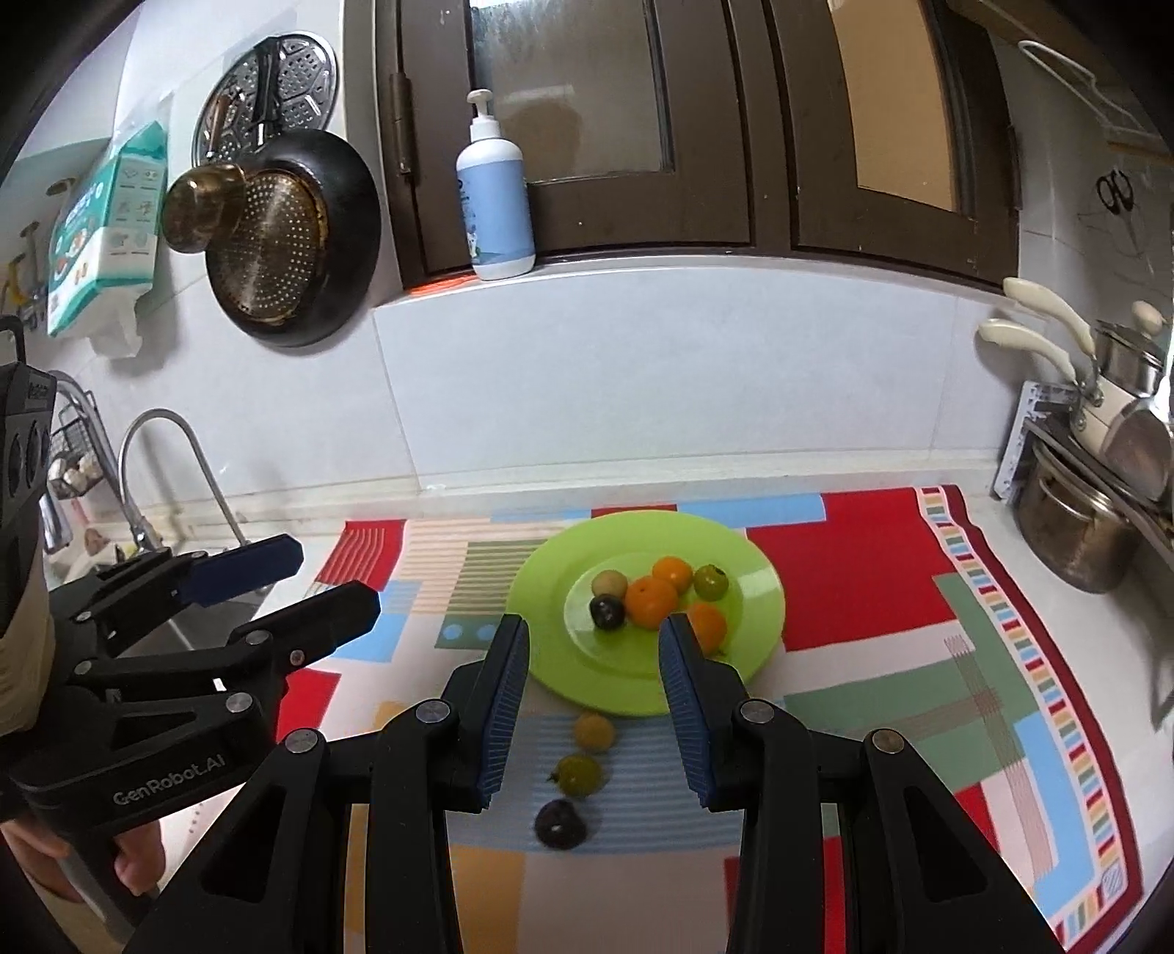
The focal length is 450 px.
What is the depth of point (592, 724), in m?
0.255
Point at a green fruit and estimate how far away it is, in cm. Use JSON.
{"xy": [577, 773], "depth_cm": 22.8}
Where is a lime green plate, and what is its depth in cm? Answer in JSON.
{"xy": [601, 671], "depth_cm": 30.5}
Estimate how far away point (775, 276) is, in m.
0.336
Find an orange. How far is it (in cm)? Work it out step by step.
Position in the image: (650, 597)
Opposite edges: (640, 627), (659, 579)
Size in the image = √((659 - 640)² + (627 - 579)²) = 52 px
Physical size ≈ 3.8 cm
Depth = focal length × physical size / size in the image = 450 × 3.8 / 52 = 32.9 cm
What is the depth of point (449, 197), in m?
0.359
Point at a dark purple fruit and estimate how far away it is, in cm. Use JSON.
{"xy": [560, 829], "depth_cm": 19.7}
